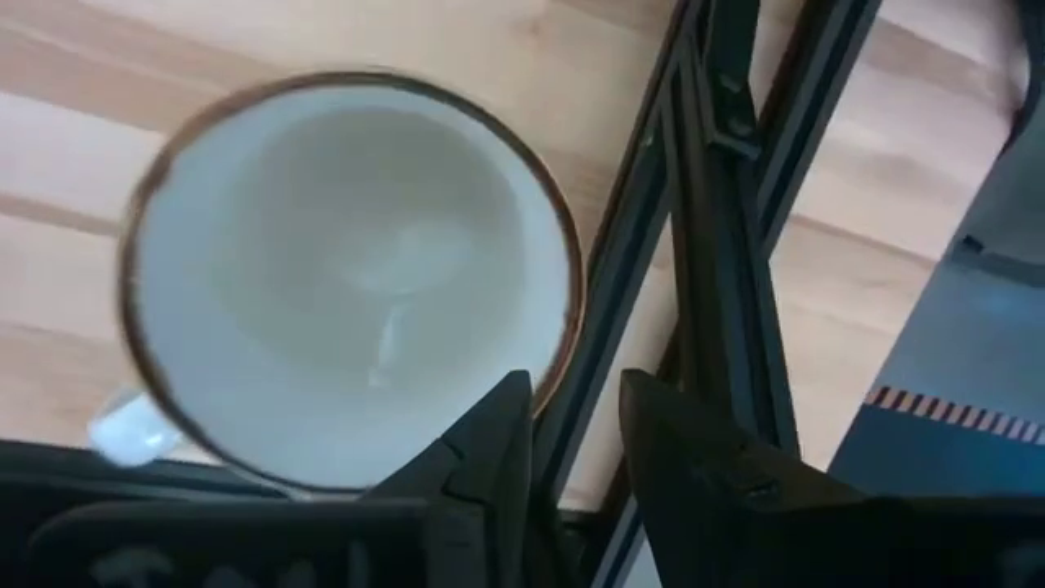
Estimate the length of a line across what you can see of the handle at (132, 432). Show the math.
Real size ≈ 1.6 cm
Endpoints: (108, 408), (157, 458)
Apparent size = √((157 − 108)² + (458 − 408)²) = 70 px
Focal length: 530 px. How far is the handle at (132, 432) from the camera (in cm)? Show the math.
Depth = focal length × real size / apparent size = 530 × 1.6 / 70 = 12.1 cm
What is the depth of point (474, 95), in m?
0.210
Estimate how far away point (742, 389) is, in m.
0.131
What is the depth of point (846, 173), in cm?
25.2
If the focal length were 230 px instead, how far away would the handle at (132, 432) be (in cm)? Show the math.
Depth = focal length × real size / apparent size = 230 × 1.6 / 70 = 5.3 cm
